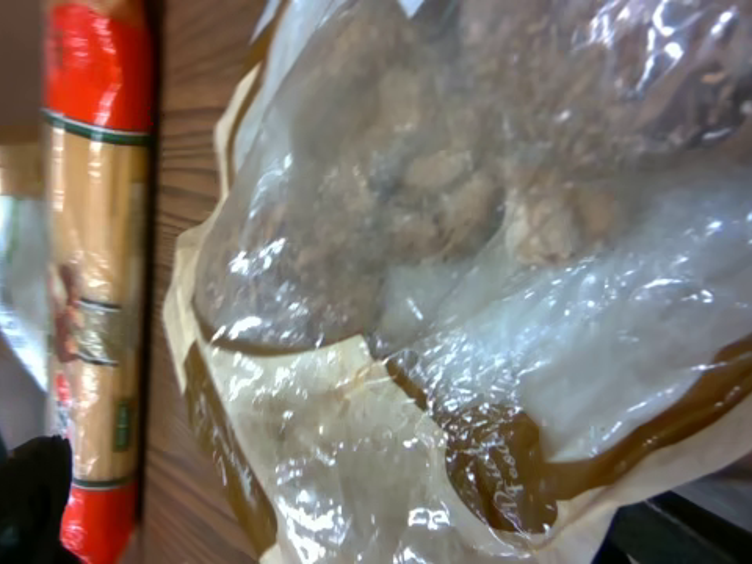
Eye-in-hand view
Compute the x-y correction (gripper frame, no approach) needed to point the gripper at the package at pixel (x=99, y=60).
[A] left 8.1 centimetres, up 6.7 centimetres [B] right 8.1 centimetres, down 6.7 centimetres [C] left 8.1 centimetres, down 6.7 centimetres [D] right 8.1 centimetres, up 6.7 centimetres
=> [A] left 8.1 centimetres, up 6.7 centimetres
How far forward of the tool tip is the package at pixel (x=99, y=60), along the tool axis?
[A] 13.7 centimetres [B] 6.2 centimetres [C] 9.2 centimetres [D] 4.1 centimetres
=> [A] 13.7 centimetres
